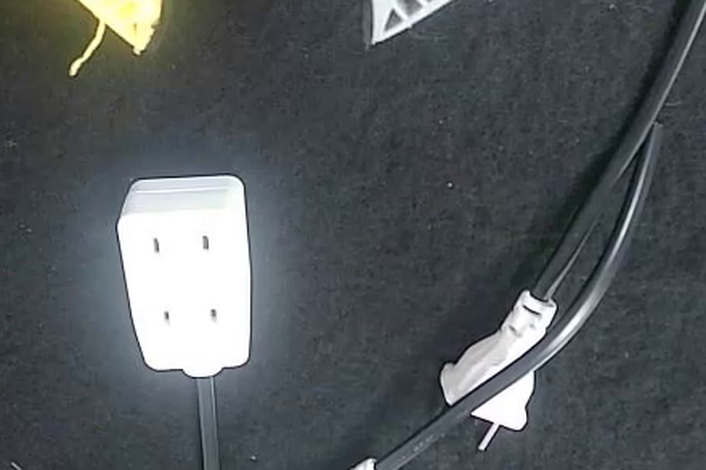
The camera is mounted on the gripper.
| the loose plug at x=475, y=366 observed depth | 199 mm. |
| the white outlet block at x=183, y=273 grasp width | 31 mm. |
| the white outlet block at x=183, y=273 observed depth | 176 mm. |
